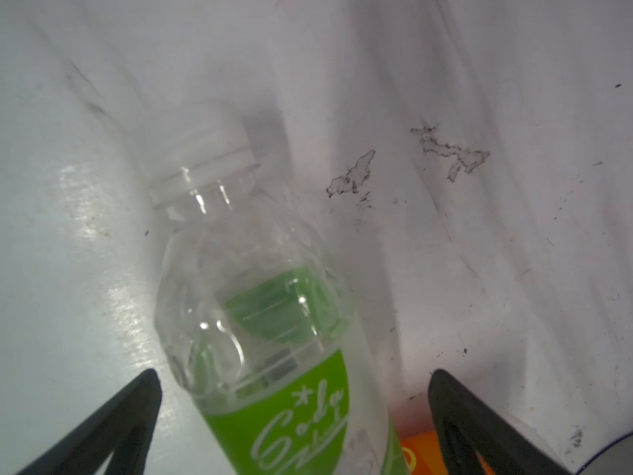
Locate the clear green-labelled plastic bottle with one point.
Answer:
(253,288)

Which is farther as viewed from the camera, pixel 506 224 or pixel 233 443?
pixel 506 224

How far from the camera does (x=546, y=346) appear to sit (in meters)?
0.193

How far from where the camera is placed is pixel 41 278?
3.66 inches

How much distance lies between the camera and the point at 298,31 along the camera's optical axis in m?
0.104

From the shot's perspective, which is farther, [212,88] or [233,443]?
[212,88]

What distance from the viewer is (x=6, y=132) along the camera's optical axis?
0.081 meters

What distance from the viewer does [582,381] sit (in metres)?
0.215

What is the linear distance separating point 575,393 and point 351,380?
0.797 ft

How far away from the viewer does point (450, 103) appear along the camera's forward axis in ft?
0.431

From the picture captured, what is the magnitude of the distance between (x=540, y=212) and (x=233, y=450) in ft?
0.625

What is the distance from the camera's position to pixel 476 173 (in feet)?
0.474

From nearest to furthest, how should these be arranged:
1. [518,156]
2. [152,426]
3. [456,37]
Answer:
[152,426] < [456,37] < [518,156]

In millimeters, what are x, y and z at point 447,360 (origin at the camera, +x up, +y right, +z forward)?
(-68, 77, 167)

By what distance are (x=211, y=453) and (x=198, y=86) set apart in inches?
6.19

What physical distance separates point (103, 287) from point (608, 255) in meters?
0.293

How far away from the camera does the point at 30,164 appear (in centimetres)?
8.5

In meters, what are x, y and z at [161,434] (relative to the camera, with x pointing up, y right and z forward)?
(-0.086, -0.072, 0.120)
